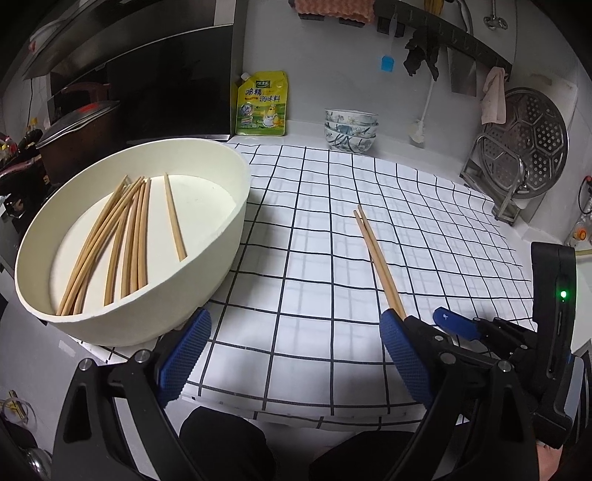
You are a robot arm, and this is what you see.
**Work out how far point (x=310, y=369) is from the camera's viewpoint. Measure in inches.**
The estimated depth of point (x=310, y=369) from the camera is 6.1 inches.

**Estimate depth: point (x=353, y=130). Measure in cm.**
Point (x=353, y=130) has a depth from the camera of 39.9 centimeters.

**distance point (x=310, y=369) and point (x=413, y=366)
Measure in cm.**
Taking depth into account, point (x=310, y=369) and point (x=413, y=366) are 10.3 centimeters apart.

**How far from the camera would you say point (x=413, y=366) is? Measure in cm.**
Looking through the camera, point (x=413, y=366) is about 7.0 centimeters away.

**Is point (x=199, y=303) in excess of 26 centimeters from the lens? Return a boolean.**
false

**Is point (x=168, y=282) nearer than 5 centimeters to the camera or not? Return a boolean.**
false

